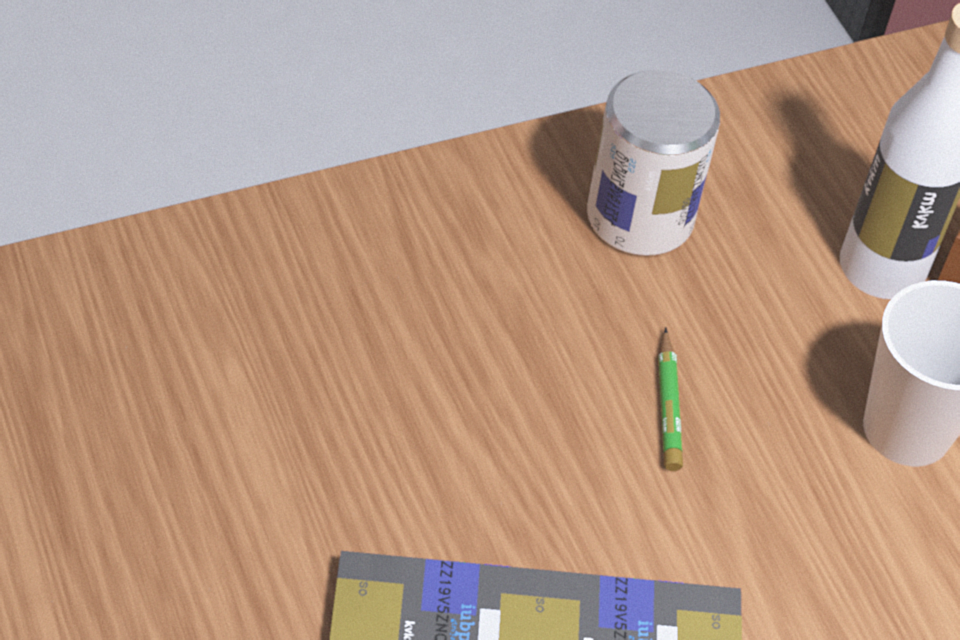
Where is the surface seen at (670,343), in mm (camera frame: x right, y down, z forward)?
(123, 15, 1264)

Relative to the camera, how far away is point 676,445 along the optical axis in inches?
47.75

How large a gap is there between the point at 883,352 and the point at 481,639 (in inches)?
11.64

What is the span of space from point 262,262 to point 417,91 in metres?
1.355

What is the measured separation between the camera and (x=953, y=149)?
1.198 meters

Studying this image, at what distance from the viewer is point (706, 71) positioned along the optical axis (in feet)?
8.795

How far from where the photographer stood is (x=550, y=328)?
1275 mm

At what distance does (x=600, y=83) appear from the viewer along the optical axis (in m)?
2.652

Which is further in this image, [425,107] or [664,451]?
[425,107]

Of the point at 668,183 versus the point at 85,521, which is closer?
the point at 85,521

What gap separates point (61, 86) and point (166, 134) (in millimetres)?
163

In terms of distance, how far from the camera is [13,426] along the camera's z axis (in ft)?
3.932

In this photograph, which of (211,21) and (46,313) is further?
(211,21)

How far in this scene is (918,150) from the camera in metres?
1.202

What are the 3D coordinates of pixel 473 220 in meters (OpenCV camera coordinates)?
(-0.004, -0.068, 1.326)

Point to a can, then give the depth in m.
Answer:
(652, 161), 1.239 m

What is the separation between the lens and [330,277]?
1287mm

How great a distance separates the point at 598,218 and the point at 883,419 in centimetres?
23.8
